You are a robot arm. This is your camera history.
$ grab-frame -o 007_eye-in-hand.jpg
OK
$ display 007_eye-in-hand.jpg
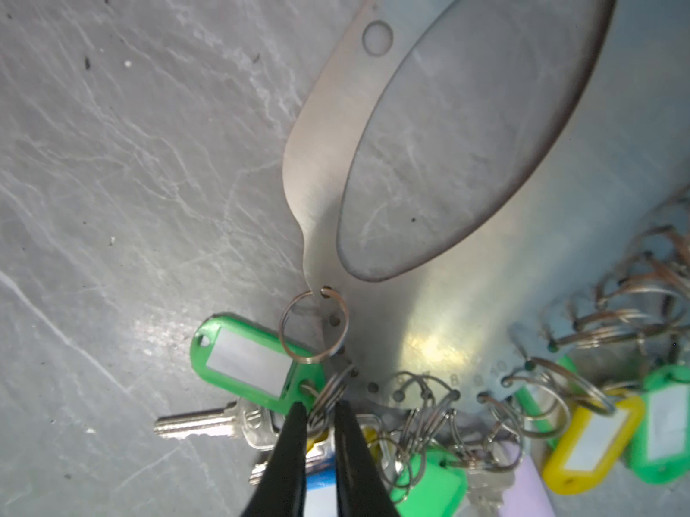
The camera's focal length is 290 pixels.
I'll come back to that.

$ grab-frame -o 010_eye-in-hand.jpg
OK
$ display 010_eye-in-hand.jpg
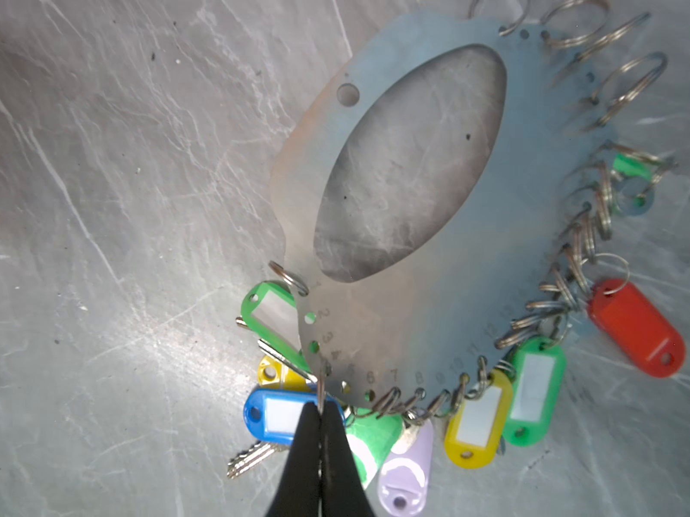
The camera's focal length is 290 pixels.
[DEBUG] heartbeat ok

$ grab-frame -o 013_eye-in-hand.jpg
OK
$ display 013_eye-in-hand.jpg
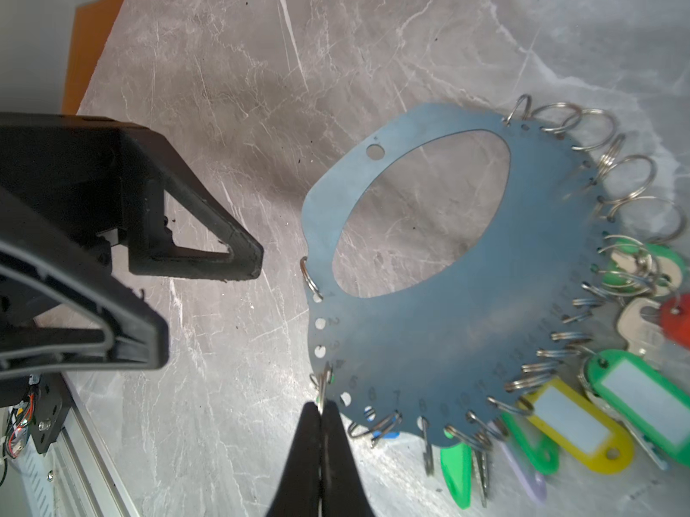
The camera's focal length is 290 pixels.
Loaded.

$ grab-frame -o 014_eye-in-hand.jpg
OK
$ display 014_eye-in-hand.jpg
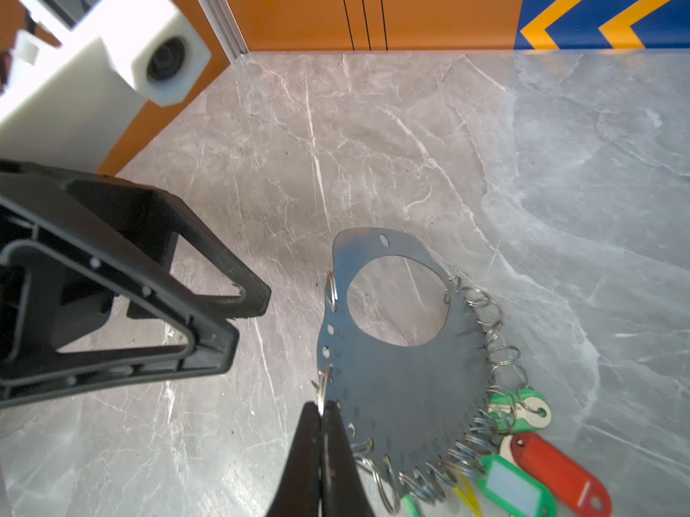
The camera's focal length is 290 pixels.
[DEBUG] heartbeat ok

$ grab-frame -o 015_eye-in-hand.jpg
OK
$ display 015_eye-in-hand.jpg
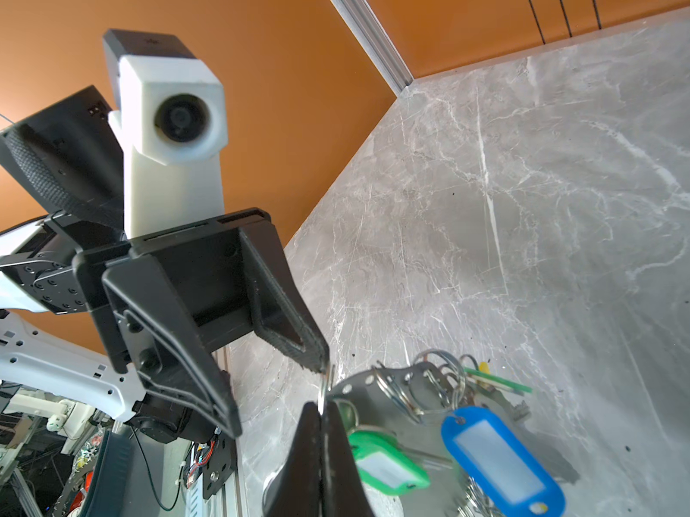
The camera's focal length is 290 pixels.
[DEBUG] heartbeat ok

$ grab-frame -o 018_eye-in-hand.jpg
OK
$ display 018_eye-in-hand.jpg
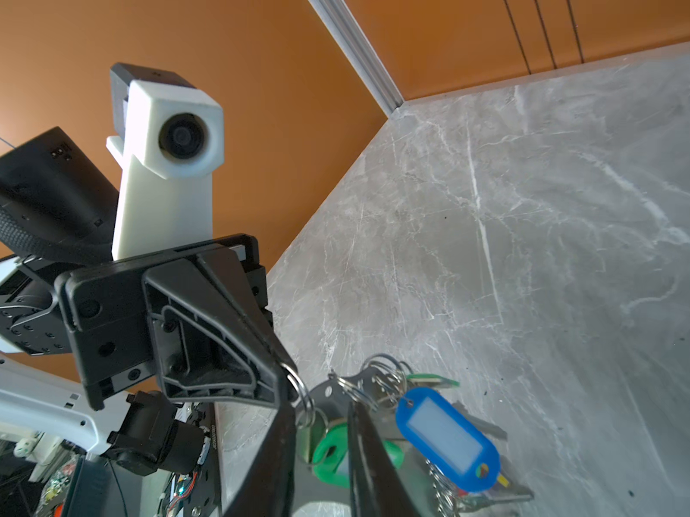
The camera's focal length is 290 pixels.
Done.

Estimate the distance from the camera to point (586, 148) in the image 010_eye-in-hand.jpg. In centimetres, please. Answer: From where the picture was taken, point (586, 148) in the image 010_eye-in-hand.jpg is about 13.2 cm away.
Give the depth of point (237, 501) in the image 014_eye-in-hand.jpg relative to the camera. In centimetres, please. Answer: Point (237, 501) in the image 014_eye-in-hand.jpg appears at a camera distance of 21.6 cm.
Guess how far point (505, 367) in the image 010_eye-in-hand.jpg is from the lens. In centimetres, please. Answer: Looking through the camera, point (505, 367) in the image 010_eye-in-hand.jpg is about 12.8 cm away.
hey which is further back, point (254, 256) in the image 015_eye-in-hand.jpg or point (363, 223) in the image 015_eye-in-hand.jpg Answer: Of point (254, 256) in the image 015_eye-in-hand.jpg and point (363, 223) in the image 015_eye-in-hand.jpg, the one farther from the camera is point (363, 223) in the image 015_eye-in-hand.jpg.
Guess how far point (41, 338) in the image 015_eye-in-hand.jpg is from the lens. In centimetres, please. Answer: The image puts point (41, 338) in the image 015_eye-in-hand.jpg at a depth of 33.3 cm.
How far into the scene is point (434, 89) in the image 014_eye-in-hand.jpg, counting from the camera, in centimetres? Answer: Along the camera's viewing axis, point (434, 89) in the image 014_eye-in-hand.jpg is 39.8 cm out.
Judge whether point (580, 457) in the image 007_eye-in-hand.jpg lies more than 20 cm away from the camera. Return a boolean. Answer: false
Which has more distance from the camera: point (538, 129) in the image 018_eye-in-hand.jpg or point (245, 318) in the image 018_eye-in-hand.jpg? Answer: For point (245, 318) in the image 018_eye-in-hand.jpg versus point (538, 129) in the image 018_eye-in-hand.jpg, the deeper object is point (538, 129) in the image 018_eye-in-hand.jpg.
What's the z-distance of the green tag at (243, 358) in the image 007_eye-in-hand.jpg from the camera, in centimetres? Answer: Relative to the camera, the green tag at (243, 358) in the image 007_eye-in-hand.jpg sits at a depth of 10.0 cm.
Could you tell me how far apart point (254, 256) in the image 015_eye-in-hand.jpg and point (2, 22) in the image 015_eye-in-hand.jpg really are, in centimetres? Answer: Measured point to point, point (254, 256) in the image 015_eye-in-hand.jpg and point (2, 22) in the image 015_eye-in-hand.jpg are 70.4 cm apart.
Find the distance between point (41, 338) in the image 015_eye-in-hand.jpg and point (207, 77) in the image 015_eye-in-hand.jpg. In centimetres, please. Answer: The 3D distance between point (41, 338) in the image 015_eye-in-hand.jpg and point (207, 77) in the image 015_eye-in-hand.jpg comes to 43.1 cm.
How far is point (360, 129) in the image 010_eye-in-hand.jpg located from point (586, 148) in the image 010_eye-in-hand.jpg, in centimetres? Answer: Point (586, 148) in the image 010_eye-in-hand.jpg lies at a distance from point (360, 129) in the image 010_eye-in-hand.jpg of about 9.6 cm.
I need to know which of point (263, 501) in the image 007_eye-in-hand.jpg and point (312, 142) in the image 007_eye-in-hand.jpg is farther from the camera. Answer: Out of point (263, 501) in the image 007_eye-in-hand.jpg and point (312, 142) in the image 007_eye-in-hand.jpg, the one further from the camera is point (312, 142) in the image 007_eye-in-hand.jpg.
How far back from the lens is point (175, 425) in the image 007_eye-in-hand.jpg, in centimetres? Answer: The distance from the camera to point (175, 425) in the image 007_eye-in-hand.jpg is 10.5 cm.
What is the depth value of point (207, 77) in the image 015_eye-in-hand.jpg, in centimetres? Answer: Point (207, 77) in the image 015_eye-in-hand.jpg appears at a camera distance of 10.4 cm.
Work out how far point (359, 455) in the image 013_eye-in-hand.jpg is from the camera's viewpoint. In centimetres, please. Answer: The distance from the camera to point (359, 455) in the image 013_eye-in-hand.jpg is 18.1 cm.
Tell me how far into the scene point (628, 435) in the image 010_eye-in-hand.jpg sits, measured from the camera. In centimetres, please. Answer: The camera is separated from point (628, 435) in the image 010_eye-in-hand.jpg by 14.7 cm.
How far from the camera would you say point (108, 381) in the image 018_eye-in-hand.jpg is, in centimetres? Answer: Along the camera's viewing axis, point (108, 381) in the image 018_eye-in-hand.jpg is 13.5 cm out.
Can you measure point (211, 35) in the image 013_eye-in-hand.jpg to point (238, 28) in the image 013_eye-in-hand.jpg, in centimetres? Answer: The direct distance between point (211, 35) in the image 013_eye-in-hand.jpg and point (238, 28) in the image 013_eye-in-hand.jpg works out to 4.7 cm.
